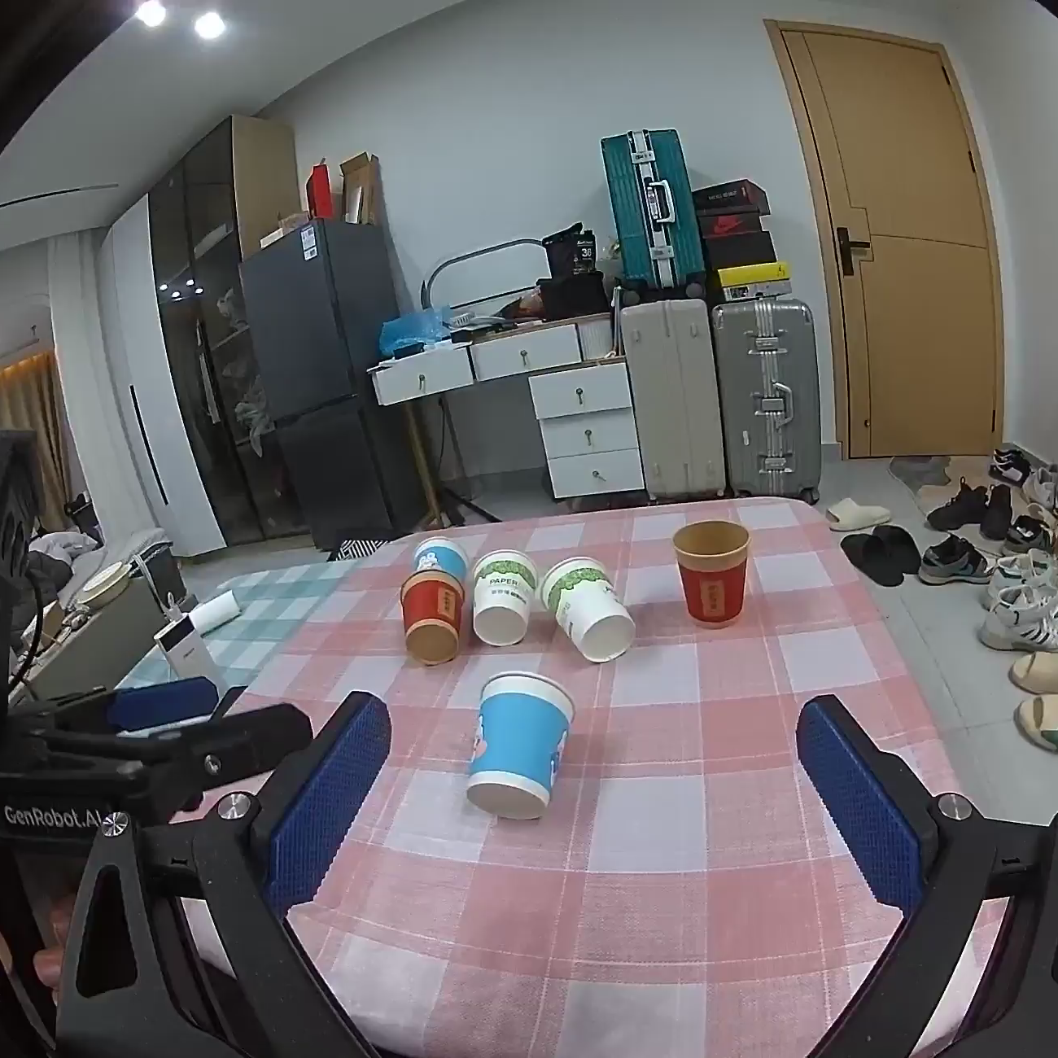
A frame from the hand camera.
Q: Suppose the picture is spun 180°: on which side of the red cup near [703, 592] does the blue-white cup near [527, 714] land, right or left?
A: right
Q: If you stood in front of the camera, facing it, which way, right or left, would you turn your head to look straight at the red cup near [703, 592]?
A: left
